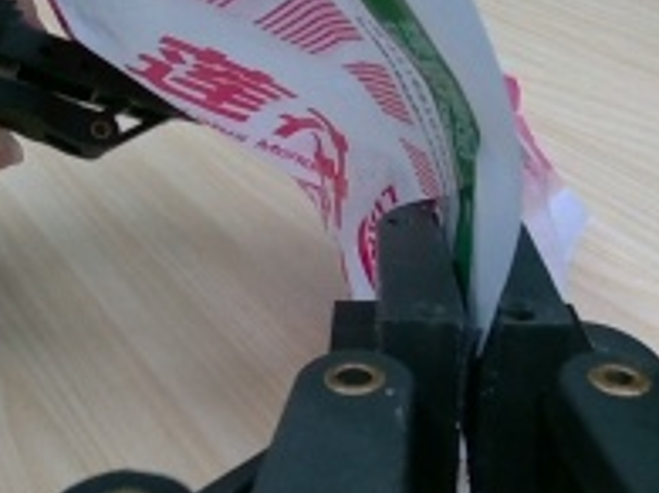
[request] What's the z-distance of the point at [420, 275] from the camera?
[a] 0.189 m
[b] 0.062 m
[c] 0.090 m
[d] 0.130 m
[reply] [c] 0.090 m
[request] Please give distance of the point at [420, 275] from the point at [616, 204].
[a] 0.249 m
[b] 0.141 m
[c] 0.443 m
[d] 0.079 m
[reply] [a] 0.249 m
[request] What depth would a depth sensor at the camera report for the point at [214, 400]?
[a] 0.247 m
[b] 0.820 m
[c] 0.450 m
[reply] [a] 0.247 m
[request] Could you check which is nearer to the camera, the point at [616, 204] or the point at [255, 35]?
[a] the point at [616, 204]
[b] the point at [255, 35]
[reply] [b] the point at [255, 35]
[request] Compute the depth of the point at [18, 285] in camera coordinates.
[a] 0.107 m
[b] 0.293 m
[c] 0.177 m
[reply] [b] 0.293 m
